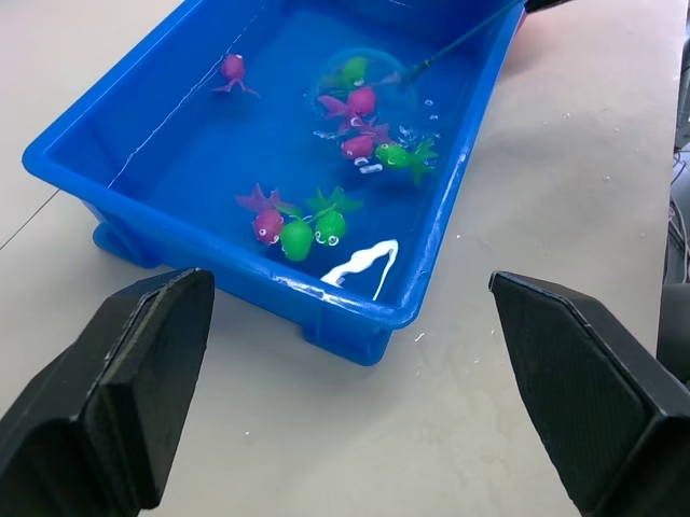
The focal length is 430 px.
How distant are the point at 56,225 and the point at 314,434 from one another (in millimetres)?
205

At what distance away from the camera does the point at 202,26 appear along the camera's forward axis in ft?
0.88

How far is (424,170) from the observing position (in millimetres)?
290

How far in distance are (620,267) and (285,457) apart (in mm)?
250

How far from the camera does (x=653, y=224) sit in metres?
0.31

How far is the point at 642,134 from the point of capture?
362 millimetres

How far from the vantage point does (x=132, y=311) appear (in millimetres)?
68

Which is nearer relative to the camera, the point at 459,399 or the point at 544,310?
the point at 544,310

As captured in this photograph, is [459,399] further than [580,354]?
Yes

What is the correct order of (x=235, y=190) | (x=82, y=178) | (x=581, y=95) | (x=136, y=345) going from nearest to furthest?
(x=136, y=345)
(x=82, y=178)
(x=235, y=190)
(x=581, y=95)

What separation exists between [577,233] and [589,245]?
11 mm

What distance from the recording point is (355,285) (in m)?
0.25

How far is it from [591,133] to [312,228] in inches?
10.52

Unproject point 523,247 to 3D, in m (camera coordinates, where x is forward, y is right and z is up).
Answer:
(0.285, 0.121, 0.007)

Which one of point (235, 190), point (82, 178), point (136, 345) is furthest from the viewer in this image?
point (235, 190)

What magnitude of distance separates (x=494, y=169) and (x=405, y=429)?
0.656 feet

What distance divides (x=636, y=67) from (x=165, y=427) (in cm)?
51.4

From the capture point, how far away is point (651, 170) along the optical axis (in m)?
0.34

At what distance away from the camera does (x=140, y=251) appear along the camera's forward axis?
23.7 cm

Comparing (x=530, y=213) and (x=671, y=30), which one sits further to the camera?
(x=671, y=30)

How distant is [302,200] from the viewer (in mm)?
264

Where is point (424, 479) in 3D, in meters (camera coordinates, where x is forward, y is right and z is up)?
(0.210, 0.040, -0.111)

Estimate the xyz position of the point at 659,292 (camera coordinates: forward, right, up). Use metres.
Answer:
(0.278, 0.211, -0.023)
